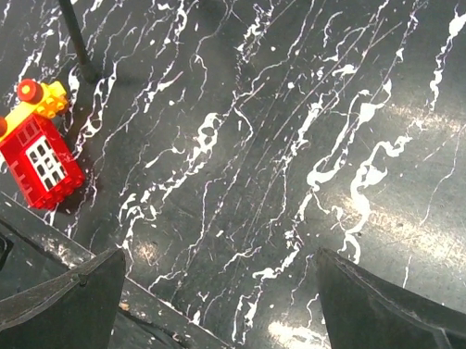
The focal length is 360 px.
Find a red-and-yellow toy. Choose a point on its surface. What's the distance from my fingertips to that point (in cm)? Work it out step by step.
Where the fingertips would meet: pixel (219, 257), depth ≈ 14.9 cm
Red-and-yellow toy: pixel (46, 172), depth ≈ 45.8 cm
Forward = object depth − fingertip depth = 45.8 − 14.9 = 30.9 cm
Right of the fingertips ≈ -22.2 cm
Down from the fingertips ≈ -6.6 cm
Distance = √(forward² + right² + down²) = √(30.9² + (-22.2)² + (-6.6)²) = 38.6 cm
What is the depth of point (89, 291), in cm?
11.1
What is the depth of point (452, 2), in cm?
32.5
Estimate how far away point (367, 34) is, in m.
0.347
